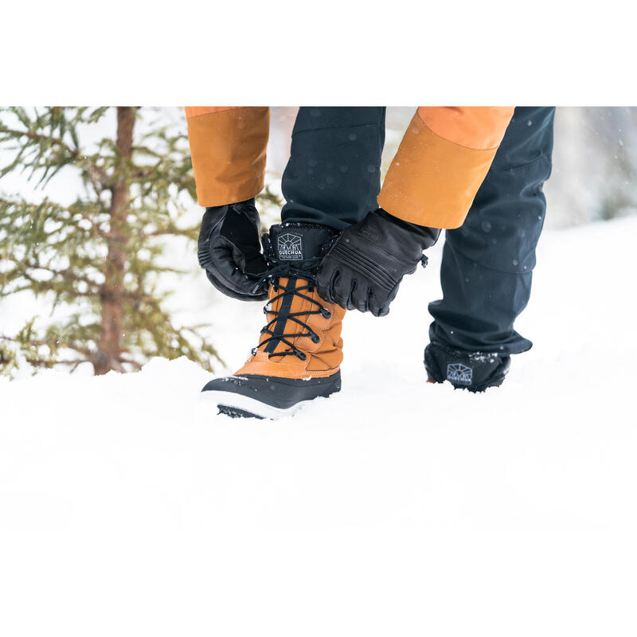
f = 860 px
the black shoelace at (287,314) z distance from camera	1.43 meters
lens-to-black glove at (373,262) distance	1.32 meters
depth to the black rubber toe cap at (276,388)	1.36 meters
sensor-to-black snow pant at (470,248) distance	1.64 meters
estimated 3D distance, the tree trunk at (115,252) to the black shoelace at (287,314)	1.32 meters
depth at the tree trunk at (115,252)	2.61 meters
